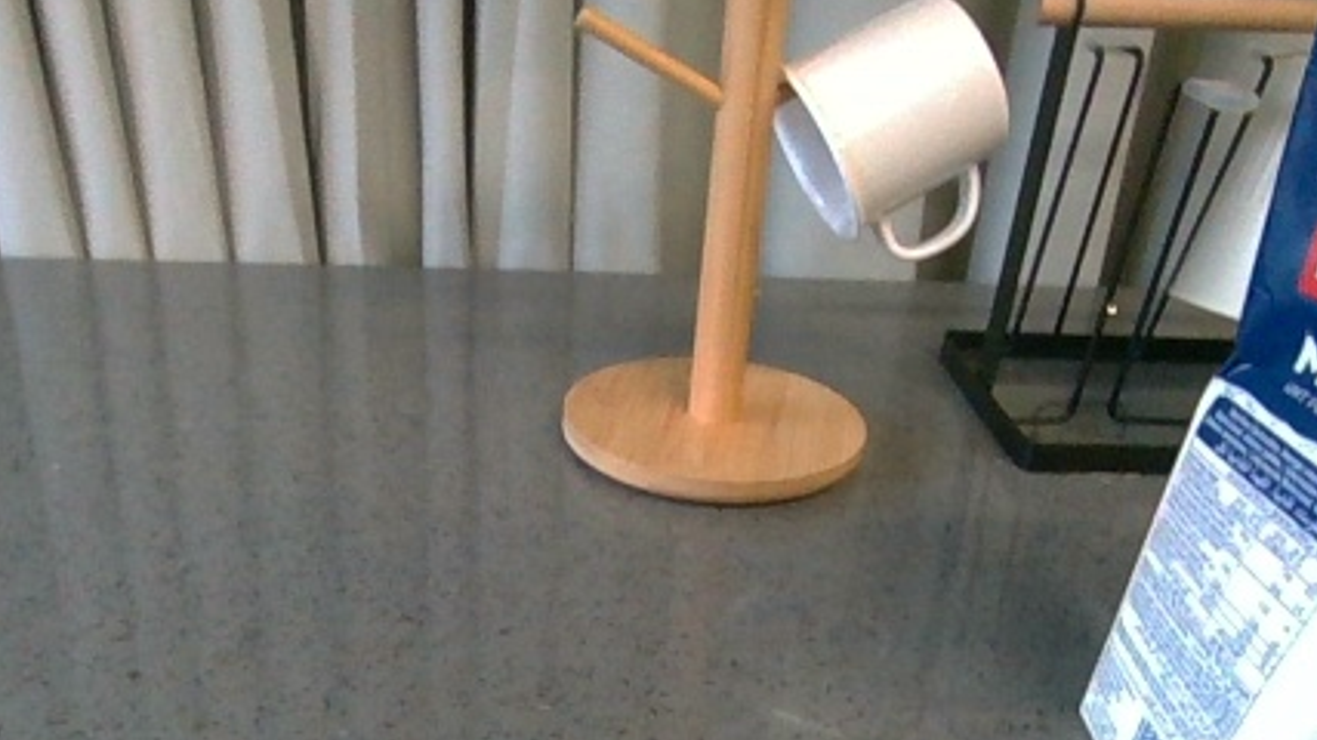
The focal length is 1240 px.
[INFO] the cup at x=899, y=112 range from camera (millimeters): 441
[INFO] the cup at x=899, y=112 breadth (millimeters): 84
